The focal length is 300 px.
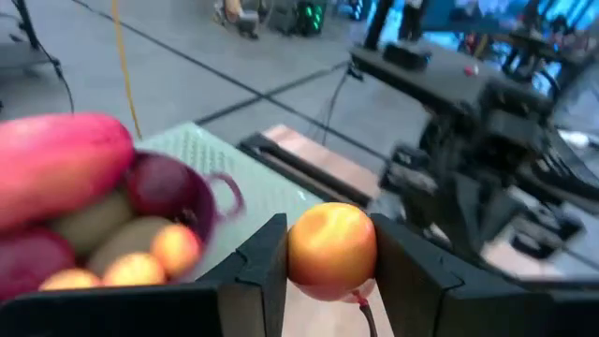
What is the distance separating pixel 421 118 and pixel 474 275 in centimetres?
340.4

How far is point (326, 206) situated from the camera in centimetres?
9.6

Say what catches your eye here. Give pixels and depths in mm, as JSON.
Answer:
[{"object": "small round orange-yellow fruit", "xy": [331, 248], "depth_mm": 87}]

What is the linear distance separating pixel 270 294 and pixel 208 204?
17.5 centimetres

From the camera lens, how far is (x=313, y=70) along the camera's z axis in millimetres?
3591

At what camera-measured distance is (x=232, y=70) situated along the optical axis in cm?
312.5

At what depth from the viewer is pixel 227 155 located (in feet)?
1.286

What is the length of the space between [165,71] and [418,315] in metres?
3.211

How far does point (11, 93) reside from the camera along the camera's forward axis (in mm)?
2067

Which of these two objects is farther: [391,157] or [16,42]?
[16,42]

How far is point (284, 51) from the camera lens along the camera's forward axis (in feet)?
12.847

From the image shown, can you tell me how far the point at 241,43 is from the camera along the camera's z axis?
12.587ft

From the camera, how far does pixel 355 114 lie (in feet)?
9.628

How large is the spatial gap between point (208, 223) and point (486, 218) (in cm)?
23.2

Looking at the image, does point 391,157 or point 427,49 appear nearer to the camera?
point 391,157

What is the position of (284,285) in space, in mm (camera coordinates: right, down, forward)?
(-5, 33, 88)

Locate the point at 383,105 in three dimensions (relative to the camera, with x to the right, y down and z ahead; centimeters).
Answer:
(86.8, -70.7, 323.2)

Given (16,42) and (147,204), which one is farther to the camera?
(16,42)
